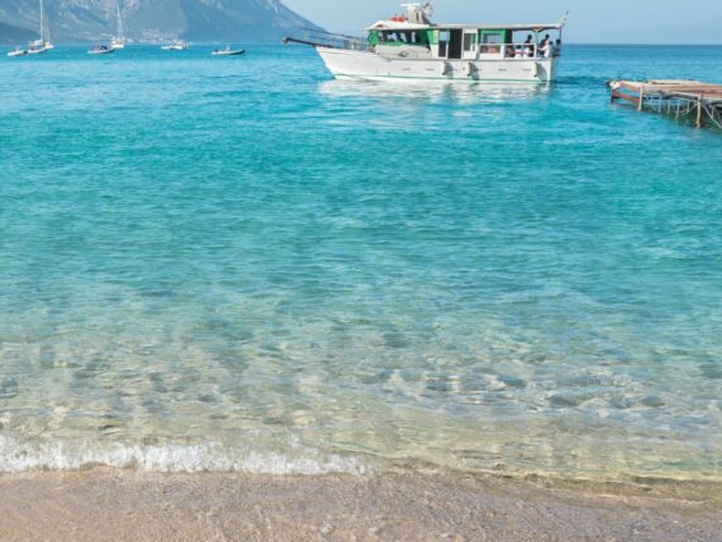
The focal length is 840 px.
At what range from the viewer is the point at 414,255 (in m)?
13.6

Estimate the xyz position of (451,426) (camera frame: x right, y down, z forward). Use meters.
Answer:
(0.74, 1.30, 7.21)

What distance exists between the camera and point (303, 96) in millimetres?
56969

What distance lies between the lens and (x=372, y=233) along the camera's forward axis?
15.4 meters

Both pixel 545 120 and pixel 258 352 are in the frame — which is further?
pixel 545 120

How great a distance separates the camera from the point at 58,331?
9.21 metres

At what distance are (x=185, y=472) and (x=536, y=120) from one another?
36.9 m

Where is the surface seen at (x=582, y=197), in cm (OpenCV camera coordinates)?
(509, -172, 2017)

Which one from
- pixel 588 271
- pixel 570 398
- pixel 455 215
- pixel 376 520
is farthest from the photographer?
pixel 455 215

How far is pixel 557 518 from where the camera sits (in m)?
5.70

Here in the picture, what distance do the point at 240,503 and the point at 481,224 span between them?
37.6 feet

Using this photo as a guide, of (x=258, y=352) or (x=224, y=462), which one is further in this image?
(x=258, y=352)

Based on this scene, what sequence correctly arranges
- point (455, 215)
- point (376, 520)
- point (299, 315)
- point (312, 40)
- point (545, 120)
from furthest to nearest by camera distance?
point (312, 40) → point (545, 120) → point (455, 215) → point (299, 315) → point (376, 520)

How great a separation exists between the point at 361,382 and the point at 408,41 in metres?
50.9

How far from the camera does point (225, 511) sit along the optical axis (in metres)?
5.48

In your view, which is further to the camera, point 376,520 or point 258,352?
point 258,352

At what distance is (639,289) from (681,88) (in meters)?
37.3

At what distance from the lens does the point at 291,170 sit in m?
23.4

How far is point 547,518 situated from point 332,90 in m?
56.6

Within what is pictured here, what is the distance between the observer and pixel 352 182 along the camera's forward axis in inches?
851

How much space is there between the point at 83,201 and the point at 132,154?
8.86 metres

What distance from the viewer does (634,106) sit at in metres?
49.9

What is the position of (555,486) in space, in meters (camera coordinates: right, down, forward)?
(1.37, 1.54, 6.26)
